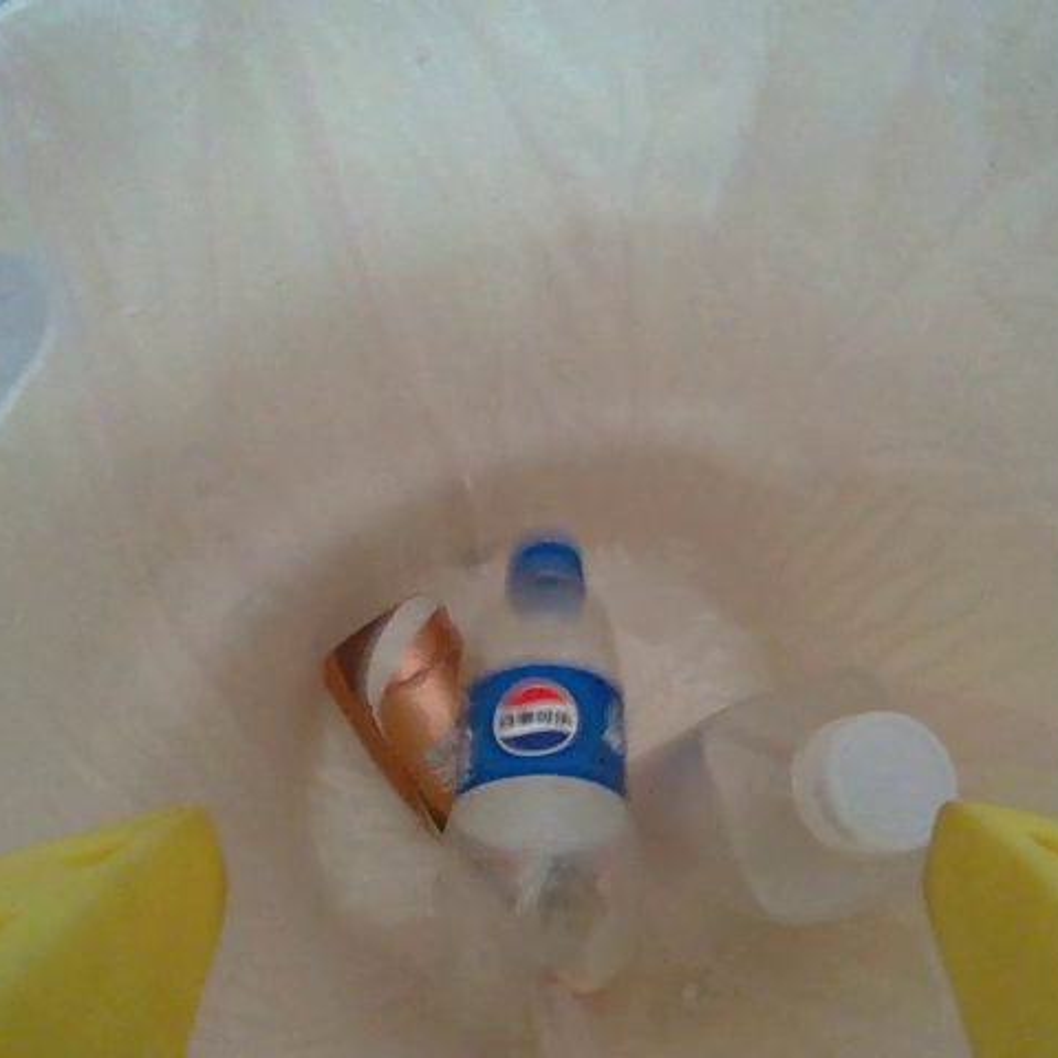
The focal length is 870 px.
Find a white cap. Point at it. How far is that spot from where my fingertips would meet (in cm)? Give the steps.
Where the fingertips would meet: pixel (573, 850), depth ≈ 9.4 cm
White cap: pixel (873, 776), depth ≈ 18.9 cm
Ahead = object depth - fingertip depth = 18.9 - 9.4 = 9.5 cm
Right of the fingertips ≈ 6.7 cm
Down from the fingertips ≈ 2.0 cm
Straight-line distance = √(ahead² + right² + down²) = √(9.5² + 6.7² + 2.0²) = 11.8 cm
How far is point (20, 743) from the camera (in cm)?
17.1
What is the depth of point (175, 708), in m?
0.237
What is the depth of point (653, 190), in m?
0.220
